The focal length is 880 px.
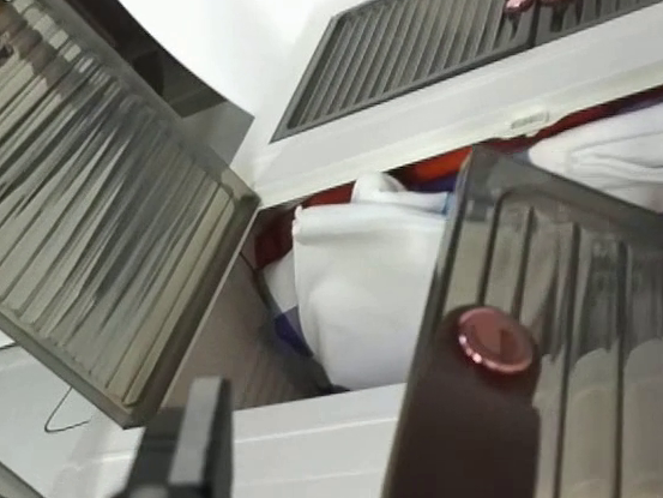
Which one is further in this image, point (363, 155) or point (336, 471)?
point (363, 155)

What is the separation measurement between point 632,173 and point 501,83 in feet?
0.33

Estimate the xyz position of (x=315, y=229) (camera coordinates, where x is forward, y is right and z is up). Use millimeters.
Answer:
(557, -10, 12)

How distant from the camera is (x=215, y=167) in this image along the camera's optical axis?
0.59 metres

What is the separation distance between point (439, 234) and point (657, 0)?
181 millimetres

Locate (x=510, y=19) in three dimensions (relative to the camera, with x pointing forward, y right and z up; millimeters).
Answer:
(607, 119, 152)

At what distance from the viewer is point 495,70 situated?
0.55 meters

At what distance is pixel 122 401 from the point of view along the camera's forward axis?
452 millimetres

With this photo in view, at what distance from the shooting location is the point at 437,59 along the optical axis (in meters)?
0.62

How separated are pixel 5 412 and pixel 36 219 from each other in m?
0.82

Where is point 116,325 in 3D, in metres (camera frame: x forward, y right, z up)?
(0.472, -0.117, -0.042)

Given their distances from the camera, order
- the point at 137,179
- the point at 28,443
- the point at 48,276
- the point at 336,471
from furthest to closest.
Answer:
1. the point at 28,443
2. the point at 137,179
3. the point at 48,276
4. the point at 336,471

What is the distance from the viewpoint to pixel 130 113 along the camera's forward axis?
54.3cm

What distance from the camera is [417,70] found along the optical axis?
2.032 feet

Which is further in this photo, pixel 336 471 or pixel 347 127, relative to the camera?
pixel 347 127

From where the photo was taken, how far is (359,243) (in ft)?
1.82

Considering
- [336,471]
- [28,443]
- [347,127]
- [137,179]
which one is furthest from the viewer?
[28,443]

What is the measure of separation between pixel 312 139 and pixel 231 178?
6.4cm

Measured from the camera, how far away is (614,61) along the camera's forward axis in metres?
0.49

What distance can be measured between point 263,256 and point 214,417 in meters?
0.48

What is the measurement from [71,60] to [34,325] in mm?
173

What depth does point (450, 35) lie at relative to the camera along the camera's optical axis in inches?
25.02
